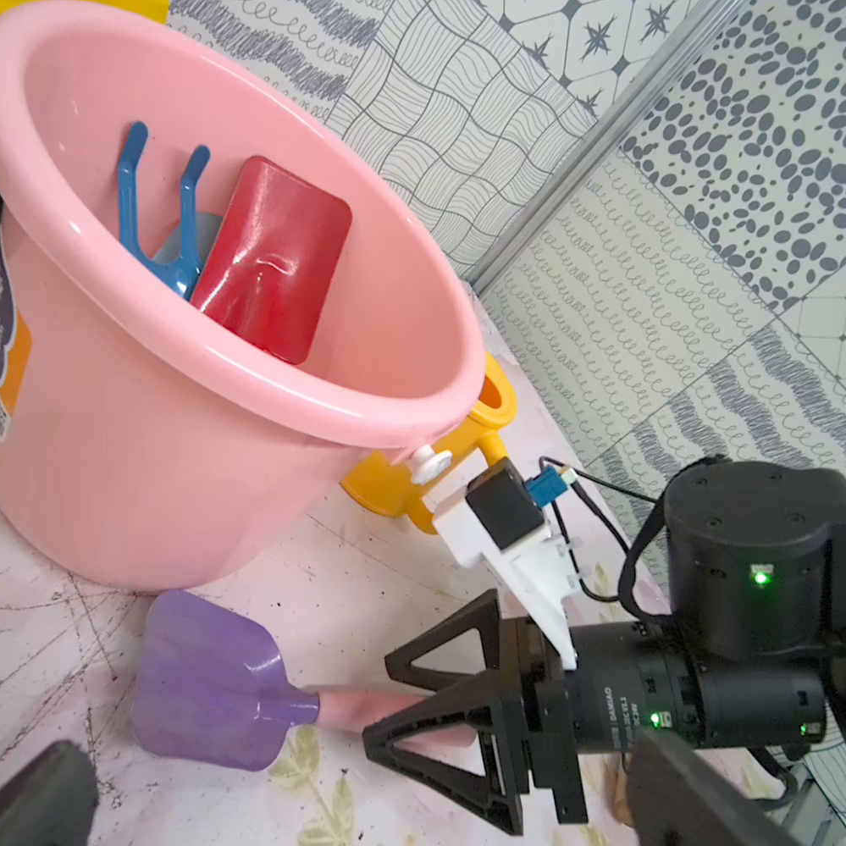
TCP approach offset of the purple spade at (222, 705) = 124 mm
L/R offset from the fingertips to the purple spade at (222, 705) = 65 mm left
